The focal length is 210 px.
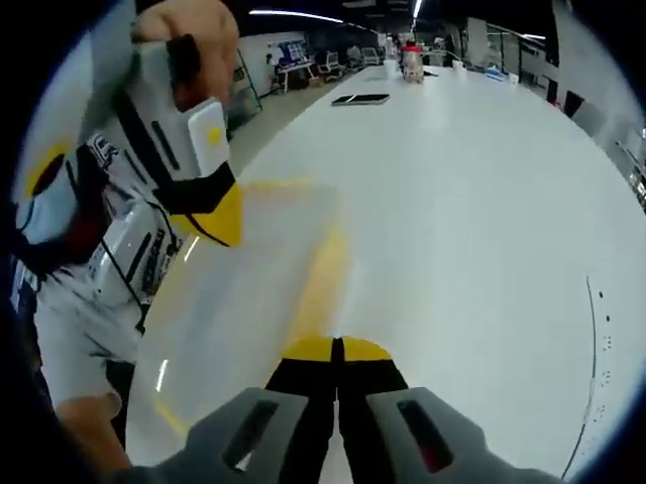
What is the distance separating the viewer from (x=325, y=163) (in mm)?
328

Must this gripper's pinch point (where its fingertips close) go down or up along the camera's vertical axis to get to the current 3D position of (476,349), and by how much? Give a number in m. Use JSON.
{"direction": "down", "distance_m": 0.029}

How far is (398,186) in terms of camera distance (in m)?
0.259

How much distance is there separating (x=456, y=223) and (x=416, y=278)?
84 millimetres

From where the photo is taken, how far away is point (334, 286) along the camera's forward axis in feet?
0.640

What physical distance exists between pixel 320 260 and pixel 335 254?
0.65 inches

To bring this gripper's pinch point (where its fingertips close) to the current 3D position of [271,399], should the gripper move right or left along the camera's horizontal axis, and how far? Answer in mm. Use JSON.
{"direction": "left", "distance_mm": 31}

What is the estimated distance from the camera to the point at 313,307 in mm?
187

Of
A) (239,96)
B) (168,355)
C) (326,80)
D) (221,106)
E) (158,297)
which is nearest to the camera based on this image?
(221,106)

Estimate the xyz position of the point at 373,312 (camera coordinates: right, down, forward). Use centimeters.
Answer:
(3.3, 5.7, 17.2)

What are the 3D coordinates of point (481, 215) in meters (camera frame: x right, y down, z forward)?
(0.170, -0.035, 0.203)

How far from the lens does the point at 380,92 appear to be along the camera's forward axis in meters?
0.561

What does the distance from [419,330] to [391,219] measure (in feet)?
0.404

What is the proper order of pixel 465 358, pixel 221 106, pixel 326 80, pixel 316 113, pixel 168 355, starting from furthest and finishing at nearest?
pixel 326 80
pixel 316 113
pixel 168 355
pixel 465 358
pixel 221 106

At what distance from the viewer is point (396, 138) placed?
340 mm

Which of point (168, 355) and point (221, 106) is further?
point (168, 355)

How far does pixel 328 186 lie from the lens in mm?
288

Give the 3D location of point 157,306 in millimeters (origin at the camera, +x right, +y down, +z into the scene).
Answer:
(-270, 93, 231)

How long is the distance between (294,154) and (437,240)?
0.997 ft

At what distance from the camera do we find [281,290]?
20.5cm

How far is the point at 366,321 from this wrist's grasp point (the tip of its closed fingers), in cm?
4.4

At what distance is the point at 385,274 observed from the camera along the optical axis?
0.626 ft

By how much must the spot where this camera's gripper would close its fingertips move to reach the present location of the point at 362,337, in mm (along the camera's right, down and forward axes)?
(11, 20, 33)

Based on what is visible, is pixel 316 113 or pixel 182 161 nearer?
pixel 182 161

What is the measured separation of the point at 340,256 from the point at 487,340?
0.527 feet

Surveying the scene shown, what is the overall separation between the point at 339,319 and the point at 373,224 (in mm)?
109
